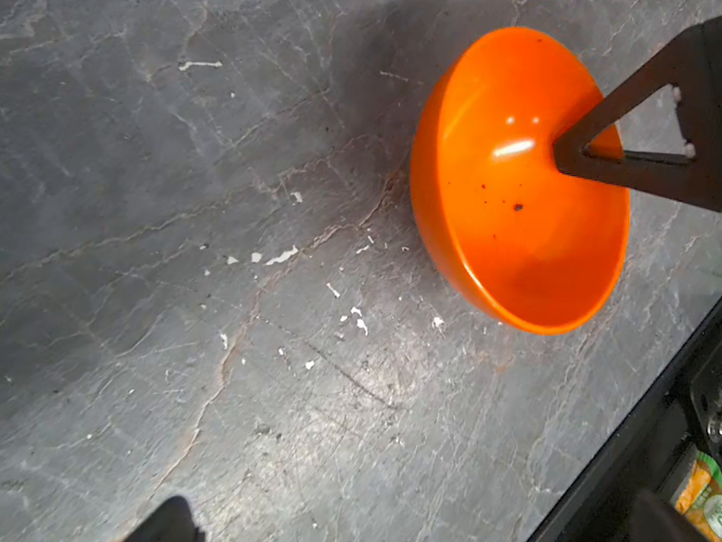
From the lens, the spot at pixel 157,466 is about 7.8 inches away.
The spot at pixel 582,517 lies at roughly 11.2 inches from the camera.
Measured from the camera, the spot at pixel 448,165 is 9.1 inches away.
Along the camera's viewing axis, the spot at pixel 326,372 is 8.8 inches out.
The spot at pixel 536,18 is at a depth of 11.1 inches.
